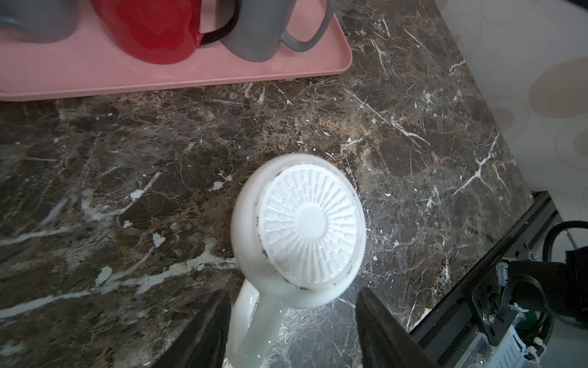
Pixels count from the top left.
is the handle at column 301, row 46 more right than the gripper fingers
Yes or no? yes
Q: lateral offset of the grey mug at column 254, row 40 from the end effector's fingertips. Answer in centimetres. Maybe 3.9 centimetres left.
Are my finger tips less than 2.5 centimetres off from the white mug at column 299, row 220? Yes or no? no
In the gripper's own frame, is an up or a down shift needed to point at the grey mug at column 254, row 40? The gripper should go up.
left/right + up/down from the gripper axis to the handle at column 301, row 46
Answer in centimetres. You'd move 1.1 centimetres right and 11.2 centimetres up.
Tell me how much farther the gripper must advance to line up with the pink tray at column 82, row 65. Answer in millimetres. 137 millimetres or so.
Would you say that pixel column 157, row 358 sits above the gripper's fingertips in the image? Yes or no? No.
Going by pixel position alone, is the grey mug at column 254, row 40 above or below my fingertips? In the frame, the grey mug at column 254, row 40 is above the fingertips.
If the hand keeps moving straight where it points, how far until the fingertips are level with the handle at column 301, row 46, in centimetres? 20.8 centimetres forward.
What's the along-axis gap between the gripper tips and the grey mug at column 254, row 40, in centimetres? Something like 19.6 centimetres.
